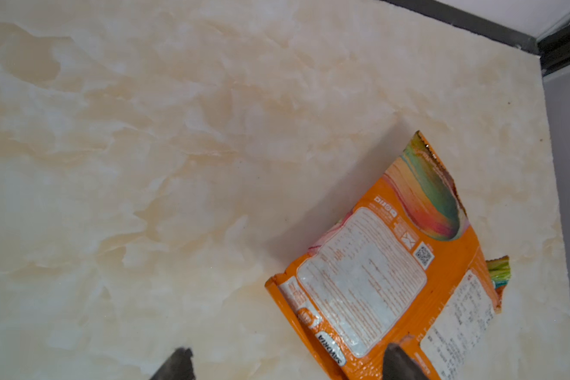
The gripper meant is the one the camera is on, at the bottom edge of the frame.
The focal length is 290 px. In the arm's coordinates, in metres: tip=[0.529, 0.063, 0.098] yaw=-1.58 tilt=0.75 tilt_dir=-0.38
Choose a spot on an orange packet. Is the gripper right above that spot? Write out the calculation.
Orange packet: pixel (391, 280)
Going straight down, the gripper lands at: (242, 322)
Error right in the image ≈ 0.081 m
Error up in the image ≈ 0.024 m
Image right, in the arm's axes = (cos(yaw), sin(yaw)) = (cos(-1.58), sin(-1.58)) = (-0.009, -1.000)
Image up, in the arm's axes = (-sin(yaw), cos(yaw)) = (1.000, -0.009)
Move = error right × image right + error up × image up = 0.081 × (-0.009, -1.000) + 0.024 × (1.000, -0.009) = (0.023, -0.081) m
New position = tip + move = (0.529, 0.063) + (0.023, -0.081) = (0.552, -0.018) m
Distance to move = √(0.023² + (-0.081)²) = 0.084 m
Lined up (within 0.02 m)? 0.084 ≥ 0.02, so no
